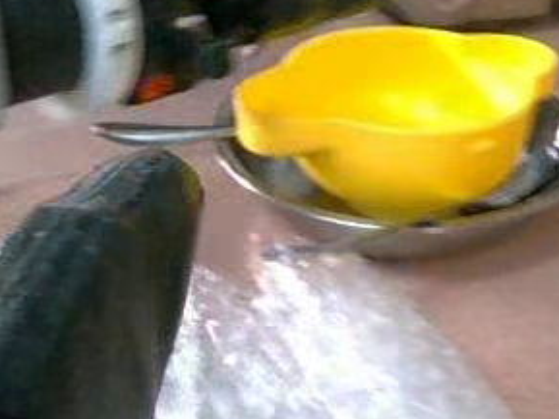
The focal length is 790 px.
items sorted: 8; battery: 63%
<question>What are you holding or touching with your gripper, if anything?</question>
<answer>Nothing that I can clearly see</answer>
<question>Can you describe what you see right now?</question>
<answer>I see a blurry view of a pinkish-brown surface with a yellow bowl-like container resting in a round metal dish, a metal utensil handle beside it, some clear crinkled plastic, and a large dark object in the foreground.</answer>
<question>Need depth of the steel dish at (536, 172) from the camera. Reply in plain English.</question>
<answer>Relative to the camera, the steel dish at (536, 172) sits at a depth of 318 mm.</answer>
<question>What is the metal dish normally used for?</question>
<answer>Holding or serving food</answer>
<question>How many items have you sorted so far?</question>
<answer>I have sorted 8 items so far.</answer>
